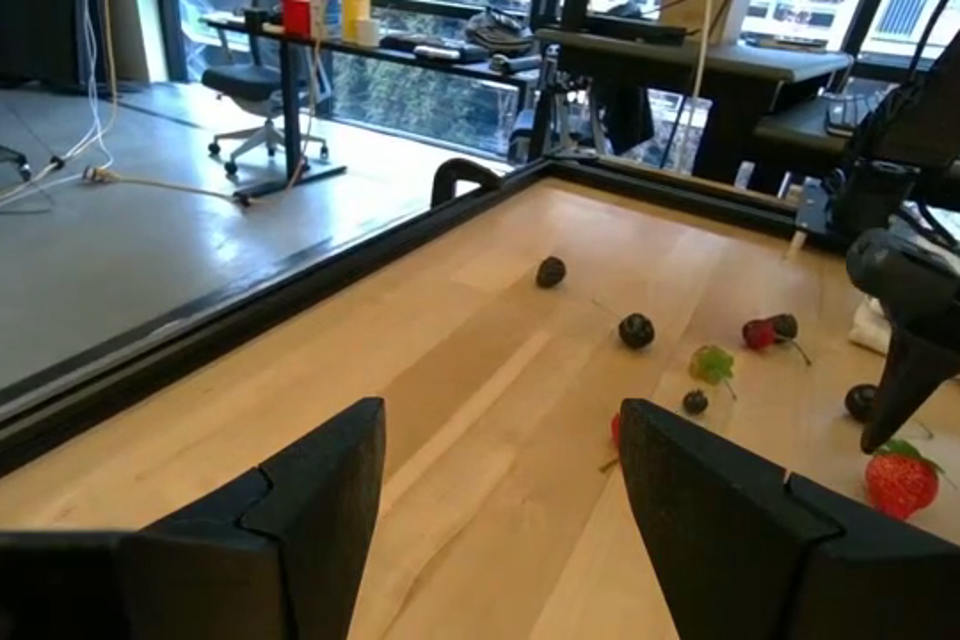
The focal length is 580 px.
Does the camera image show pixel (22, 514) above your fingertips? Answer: no
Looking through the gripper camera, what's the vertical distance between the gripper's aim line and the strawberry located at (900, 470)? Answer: down by 117 mm
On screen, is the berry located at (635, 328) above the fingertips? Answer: yes
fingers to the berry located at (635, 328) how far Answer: approx. 325 mm
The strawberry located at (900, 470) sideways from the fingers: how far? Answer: right by 224 mm
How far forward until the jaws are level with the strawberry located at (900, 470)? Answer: approx. 159 mm
